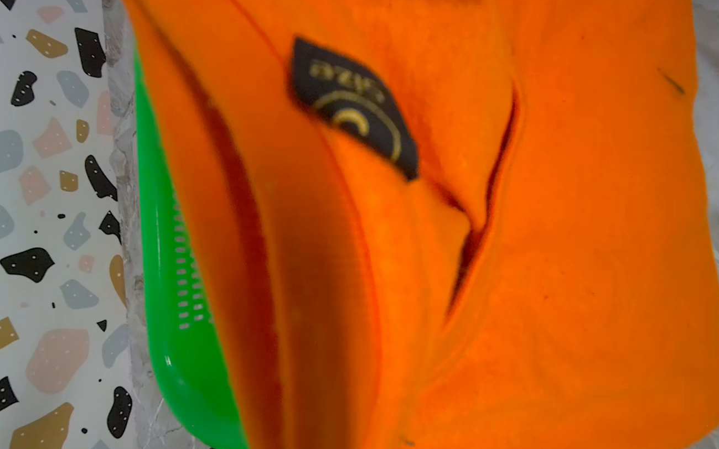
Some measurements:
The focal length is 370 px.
1. Could you estimate how much farther the surface at (37, 178) is from the camera than the surface at (713, 236)? Reply in plain English.
by 5.2 in
2. Given the surface at (3, 314) and the surface at (585, 312), return the one closer to the camera. Reply in plain English.
Closer: the surface at (585, 312)
3. What is the distance between the camera and the surface at (569, 338)? Reply in plain English.
Looks like 7.0 in.
4. Please determine how far apart the surface at (3, 314) and the surface at (555, 29) are. Reply in plain English.
Close to 18.1 in.
